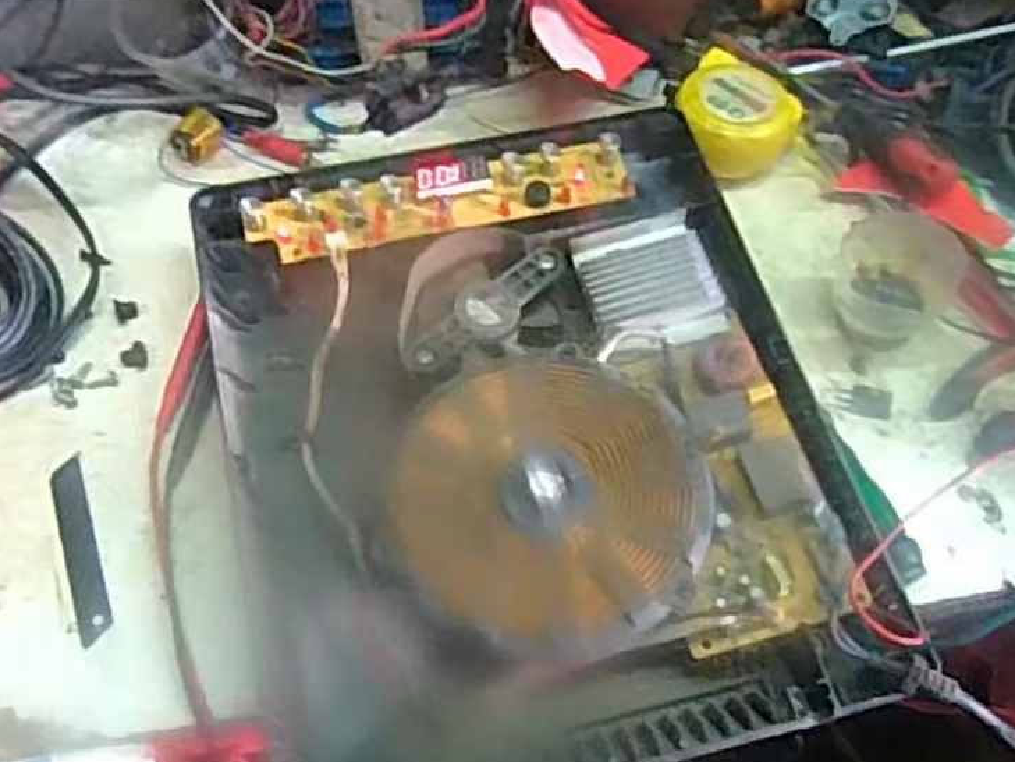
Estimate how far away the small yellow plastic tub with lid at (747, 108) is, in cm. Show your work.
Edge pixels: (691, 70), (781, 161)
Real size ~ 7.5 cm
Size in the image = sqrt((781 - 691)**2 + (161 - 70)**2) = 128 px
Focal length ~ 980 px
Depth = focal length * real size / size in the image = 980 * 7.5 / 128 = 57.4 cm
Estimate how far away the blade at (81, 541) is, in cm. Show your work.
Edge pixels: (63, 461), (98, 643)
Real size ~ 8.9 cm
Size in the image = sqrt((98 - 63)**2 + (643 - 461)**2) = 185 px
Depth = focal length * real size / size in the image = 980 * 8.9 / 185 = 47.1 cm
